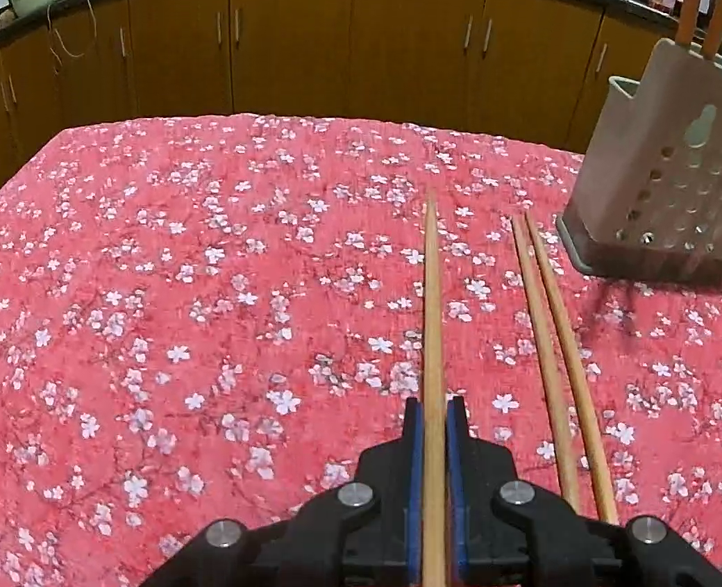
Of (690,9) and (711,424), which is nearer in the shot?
(690,9)

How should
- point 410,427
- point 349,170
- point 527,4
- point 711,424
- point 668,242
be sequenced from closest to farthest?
point 410,427, point 711,424, point 668,242, point 349,170, point 527,4

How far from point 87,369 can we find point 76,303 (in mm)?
49

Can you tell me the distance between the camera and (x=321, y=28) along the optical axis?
1092 millimetres

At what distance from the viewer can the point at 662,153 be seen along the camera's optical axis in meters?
0.163

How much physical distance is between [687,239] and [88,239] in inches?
14.61

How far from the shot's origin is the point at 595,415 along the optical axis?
0.155 metres

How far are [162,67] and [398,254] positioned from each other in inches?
54.29

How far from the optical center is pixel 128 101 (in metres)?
1.250

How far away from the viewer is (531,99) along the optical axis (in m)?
1.195

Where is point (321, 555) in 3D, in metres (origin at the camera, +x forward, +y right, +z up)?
(0.059, -0.008, -0.041)

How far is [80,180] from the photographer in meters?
0.282

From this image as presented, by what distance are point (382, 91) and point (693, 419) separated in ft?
4.229

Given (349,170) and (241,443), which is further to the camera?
(349,170)

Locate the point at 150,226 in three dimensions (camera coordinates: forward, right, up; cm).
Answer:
(24.2, -13.3, 4.1)

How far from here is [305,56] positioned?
3.804ft

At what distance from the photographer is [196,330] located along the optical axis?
0.189m

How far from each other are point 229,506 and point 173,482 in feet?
0.081

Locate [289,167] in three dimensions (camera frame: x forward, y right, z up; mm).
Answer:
(284, -51, 86)

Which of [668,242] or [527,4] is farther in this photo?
[527,4]

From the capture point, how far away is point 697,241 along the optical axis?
198mm

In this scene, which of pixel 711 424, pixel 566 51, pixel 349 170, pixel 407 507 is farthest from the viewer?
pixel 566 51

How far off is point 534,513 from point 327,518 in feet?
0.120
